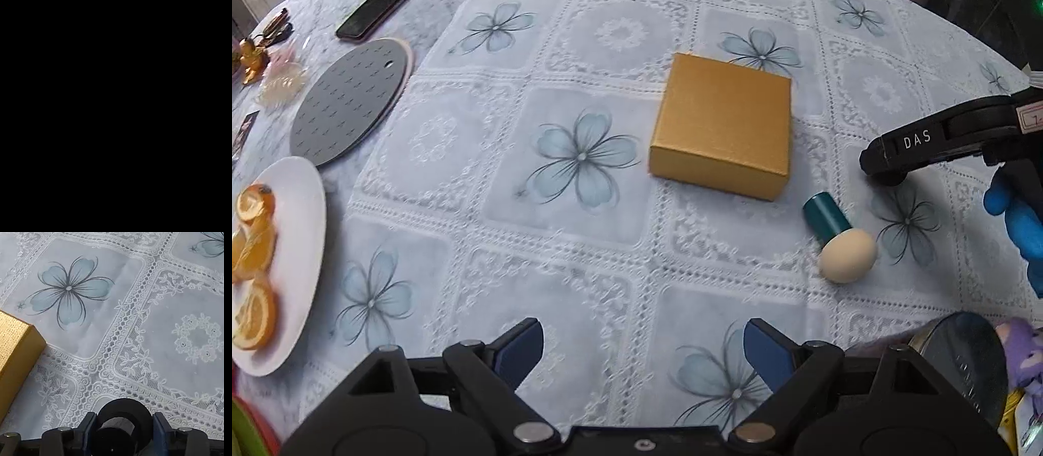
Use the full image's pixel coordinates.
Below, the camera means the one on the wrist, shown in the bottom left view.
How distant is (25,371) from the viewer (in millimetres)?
188

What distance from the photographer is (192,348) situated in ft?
0.644

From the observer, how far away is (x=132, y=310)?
21.4cm

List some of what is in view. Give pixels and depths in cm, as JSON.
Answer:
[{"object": "black handle", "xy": [119, 439], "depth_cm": 10.8}]

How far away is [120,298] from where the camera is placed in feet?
0.722

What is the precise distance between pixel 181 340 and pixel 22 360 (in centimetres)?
12.9

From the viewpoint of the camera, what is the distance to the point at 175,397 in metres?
0.182

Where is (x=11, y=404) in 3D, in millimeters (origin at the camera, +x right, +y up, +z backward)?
(-83, -48, -186)

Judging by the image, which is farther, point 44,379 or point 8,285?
point 8,285

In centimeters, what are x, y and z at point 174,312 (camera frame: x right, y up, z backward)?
(5.5, 2.8, -21.1)

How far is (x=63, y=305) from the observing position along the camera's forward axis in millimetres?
221

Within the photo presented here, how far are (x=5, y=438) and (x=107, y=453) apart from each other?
4.9 centimetres

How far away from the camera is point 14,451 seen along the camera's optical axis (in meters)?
0.077

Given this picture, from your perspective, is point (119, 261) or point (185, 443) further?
point (119, 261)

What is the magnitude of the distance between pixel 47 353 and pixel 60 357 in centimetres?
1.3

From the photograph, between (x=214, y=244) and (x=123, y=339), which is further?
(x=214, y=244)

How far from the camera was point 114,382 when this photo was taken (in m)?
0.189

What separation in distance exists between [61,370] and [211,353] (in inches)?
4.90
